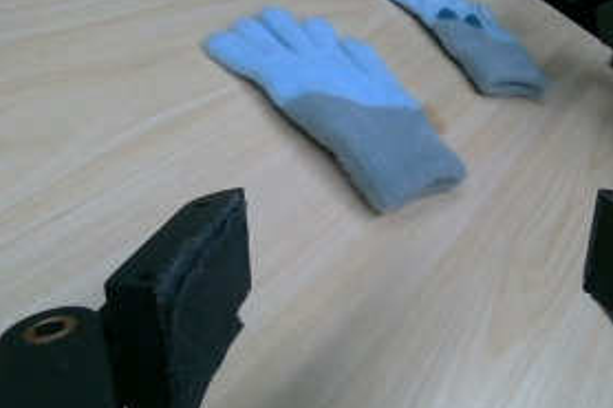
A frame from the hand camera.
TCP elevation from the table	6.8 centimetres.
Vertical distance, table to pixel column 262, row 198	0.0 centimetres.
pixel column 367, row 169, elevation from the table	1.5 centimetres.
